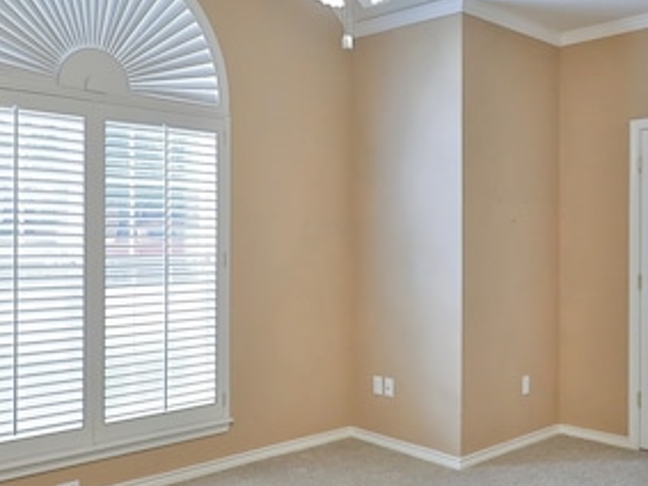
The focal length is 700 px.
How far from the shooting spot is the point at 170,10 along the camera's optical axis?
149 inches

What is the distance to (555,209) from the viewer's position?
16.2ft

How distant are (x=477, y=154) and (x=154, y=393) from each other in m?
2.36

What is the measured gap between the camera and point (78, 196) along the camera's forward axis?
11.3ft

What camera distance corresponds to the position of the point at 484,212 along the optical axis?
171 inches

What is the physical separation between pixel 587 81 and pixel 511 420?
236 centimetres

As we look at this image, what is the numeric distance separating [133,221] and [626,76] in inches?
129

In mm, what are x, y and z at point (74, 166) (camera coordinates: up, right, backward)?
(377, -1222, -3424)

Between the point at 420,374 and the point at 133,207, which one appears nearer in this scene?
the point at 133,207

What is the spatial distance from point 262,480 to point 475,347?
150cm

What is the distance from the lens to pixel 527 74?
466 centimetres

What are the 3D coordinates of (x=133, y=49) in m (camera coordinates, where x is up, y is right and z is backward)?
(1.01, -0.99, -3.65)

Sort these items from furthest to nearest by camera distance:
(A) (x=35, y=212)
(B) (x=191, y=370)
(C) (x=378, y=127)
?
(C) (x=378, y=127), (B) (x=191, y=370), (A) (x=35, y=212)

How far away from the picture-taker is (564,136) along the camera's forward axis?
492 cm

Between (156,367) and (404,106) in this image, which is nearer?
(156,367)

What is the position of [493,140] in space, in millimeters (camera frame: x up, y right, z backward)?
(647, 1074, -4405)

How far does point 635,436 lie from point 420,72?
8.98 feet

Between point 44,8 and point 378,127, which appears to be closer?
point 44,8

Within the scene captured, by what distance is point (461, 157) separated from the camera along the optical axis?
420 centimetres

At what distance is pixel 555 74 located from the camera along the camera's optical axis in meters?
4.89

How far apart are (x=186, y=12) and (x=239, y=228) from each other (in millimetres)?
1251

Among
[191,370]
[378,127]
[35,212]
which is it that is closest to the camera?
[35,212]

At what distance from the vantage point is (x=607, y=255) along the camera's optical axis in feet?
15.4
